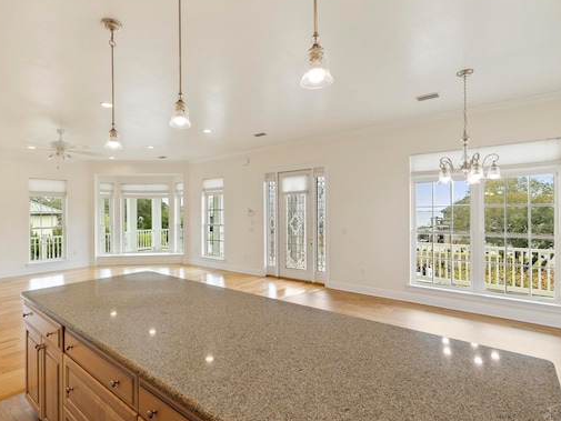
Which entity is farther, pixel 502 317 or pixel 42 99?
pixel 502 317

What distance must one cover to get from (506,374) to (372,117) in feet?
14.0

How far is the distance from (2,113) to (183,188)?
4.77 m

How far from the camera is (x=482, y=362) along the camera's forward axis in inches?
50.1

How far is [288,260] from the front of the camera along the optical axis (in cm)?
694

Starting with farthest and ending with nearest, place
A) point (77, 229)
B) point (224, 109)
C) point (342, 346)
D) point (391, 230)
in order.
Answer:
point (77, 229)
point (391, 230)
point (224, 109)
point (342, 346)

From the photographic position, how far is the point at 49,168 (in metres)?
7.35

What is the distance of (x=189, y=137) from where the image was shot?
585 centimetres

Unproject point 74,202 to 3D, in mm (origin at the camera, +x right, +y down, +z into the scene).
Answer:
(-5209, -198, 7828)

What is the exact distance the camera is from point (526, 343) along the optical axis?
146 inches

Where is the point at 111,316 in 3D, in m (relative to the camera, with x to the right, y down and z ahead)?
(-0.91, 0.57, 1.69)

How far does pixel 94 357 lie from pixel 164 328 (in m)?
0.34

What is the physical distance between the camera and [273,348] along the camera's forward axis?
134 centimetres

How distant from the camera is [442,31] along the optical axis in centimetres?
263

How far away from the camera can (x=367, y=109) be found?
15.0ft

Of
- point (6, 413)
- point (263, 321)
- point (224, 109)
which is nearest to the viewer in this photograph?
point (263, 321)

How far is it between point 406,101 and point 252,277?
14.7 ft

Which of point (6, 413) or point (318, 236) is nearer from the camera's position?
point (6, 413)

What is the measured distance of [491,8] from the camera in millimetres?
2347

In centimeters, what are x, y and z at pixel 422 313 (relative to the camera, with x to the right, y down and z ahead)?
(190, 140, 466)

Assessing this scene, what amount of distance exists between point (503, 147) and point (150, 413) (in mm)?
5067

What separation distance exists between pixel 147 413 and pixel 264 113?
159 inches

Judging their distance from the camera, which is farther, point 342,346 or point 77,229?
point 77,229
